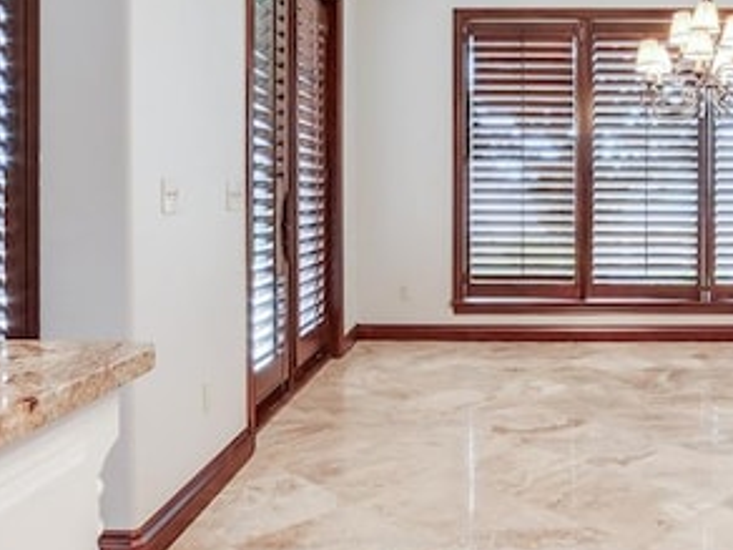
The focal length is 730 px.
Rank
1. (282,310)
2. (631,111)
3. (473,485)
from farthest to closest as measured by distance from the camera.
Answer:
(631,111)
(282,310)
(473,485)

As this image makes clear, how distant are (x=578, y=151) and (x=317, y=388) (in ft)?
8.25

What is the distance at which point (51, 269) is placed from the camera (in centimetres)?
246

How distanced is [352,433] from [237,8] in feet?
6.64

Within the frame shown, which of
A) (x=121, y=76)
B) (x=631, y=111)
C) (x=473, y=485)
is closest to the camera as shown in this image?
(x=121, y=76)

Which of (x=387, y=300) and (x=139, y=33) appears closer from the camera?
(x=139, y=33)

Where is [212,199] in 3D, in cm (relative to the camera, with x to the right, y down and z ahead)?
(-56, -30, 299)

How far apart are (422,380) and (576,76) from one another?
2503 millimetres

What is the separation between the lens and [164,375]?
2.69 meters

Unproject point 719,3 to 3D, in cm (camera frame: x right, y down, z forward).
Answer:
(265, -205, 496)

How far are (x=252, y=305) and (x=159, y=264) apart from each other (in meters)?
0.97

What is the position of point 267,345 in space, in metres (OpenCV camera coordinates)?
(-0.45, 0.33, 3.94)

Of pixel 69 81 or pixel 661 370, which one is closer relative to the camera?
pixel 69 81

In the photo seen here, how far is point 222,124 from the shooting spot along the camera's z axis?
3.06 meters

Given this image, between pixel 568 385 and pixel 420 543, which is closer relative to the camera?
pixel 420 543

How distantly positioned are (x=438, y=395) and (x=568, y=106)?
2.42 m

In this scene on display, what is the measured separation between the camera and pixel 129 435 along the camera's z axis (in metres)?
2.51

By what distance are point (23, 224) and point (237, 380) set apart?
109cm

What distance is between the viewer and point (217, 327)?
308 cm

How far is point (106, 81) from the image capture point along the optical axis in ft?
7.77

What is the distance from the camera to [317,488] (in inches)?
123

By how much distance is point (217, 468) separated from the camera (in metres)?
3.11

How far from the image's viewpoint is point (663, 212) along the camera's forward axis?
5.20 meters
